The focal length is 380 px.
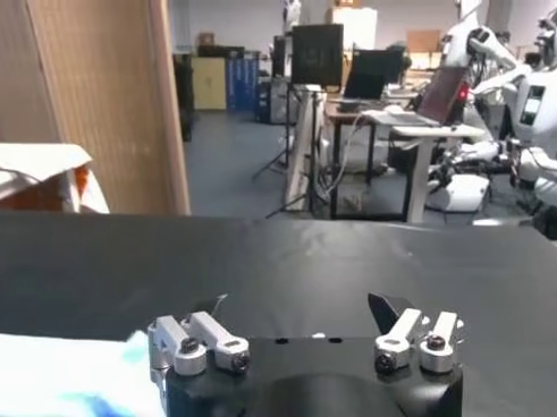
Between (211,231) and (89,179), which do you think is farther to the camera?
(89,179)

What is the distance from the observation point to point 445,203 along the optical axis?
2.692 m

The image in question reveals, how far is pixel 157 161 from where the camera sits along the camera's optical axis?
2.045 metres

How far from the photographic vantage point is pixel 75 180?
1.284 m

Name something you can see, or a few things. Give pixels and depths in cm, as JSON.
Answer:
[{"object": "desk", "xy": [436, 132], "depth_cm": 146.9}, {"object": "shirt", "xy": [26, 371], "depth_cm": 33.2}]

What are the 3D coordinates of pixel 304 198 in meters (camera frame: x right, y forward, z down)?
(0.187, 2.676, -0.068)

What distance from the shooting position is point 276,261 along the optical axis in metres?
0.536

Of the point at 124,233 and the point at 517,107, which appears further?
the point at 517,107

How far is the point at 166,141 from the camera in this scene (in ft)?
6.630

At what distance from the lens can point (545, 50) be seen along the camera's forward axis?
151.6 cm

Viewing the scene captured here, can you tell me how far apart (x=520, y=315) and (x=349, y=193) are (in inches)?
109.18

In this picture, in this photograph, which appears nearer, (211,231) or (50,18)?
(211,231)

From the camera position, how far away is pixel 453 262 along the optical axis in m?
0.532

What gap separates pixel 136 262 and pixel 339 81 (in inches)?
70.37

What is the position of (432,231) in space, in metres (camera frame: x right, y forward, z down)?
(0.259, 0.621, 0.039)

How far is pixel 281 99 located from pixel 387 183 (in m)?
2.958

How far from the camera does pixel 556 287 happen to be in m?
0.473

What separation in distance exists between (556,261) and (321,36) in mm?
1811
